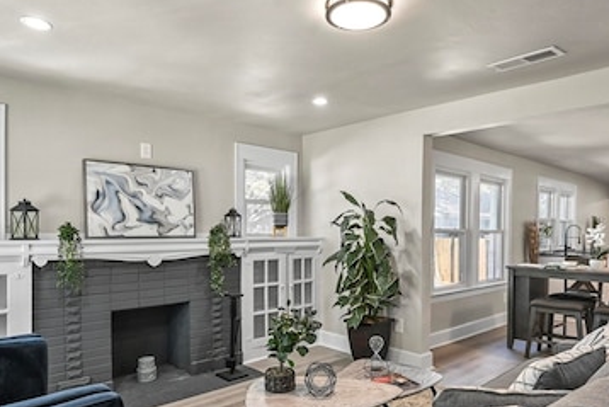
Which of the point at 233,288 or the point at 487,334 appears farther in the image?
the point at 487,334

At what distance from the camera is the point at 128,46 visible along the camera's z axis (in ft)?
9.87

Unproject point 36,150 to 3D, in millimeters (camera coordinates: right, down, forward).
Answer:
(-2029, -386, 3696)

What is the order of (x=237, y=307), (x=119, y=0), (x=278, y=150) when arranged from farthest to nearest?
(x=278, y=150) > (x=237, y=307) > (x=119, y=0)

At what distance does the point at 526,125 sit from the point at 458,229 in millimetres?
1470

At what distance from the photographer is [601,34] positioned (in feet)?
8.97

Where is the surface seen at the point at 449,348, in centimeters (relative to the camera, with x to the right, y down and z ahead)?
(159, 159, 511)

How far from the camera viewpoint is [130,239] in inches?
154

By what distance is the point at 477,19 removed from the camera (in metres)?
2.61

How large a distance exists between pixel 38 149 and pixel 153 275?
4.25 feet

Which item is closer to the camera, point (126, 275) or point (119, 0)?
point (119, 0)

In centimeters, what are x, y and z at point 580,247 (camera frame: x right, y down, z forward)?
(485, 80, 826)

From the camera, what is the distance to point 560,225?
25.5 ft

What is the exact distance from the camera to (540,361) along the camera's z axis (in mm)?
1719

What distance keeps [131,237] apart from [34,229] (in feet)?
2.37

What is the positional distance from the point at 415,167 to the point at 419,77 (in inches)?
41.0

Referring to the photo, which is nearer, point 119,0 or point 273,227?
point 119,0

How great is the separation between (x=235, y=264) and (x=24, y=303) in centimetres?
176

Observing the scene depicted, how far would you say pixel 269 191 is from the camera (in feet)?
17.0

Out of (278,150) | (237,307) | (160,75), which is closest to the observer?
(160,75)

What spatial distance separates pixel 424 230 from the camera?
14.3 feet

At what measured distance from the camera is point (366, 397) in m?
2.29

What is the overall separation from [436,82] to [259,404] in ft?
8.60
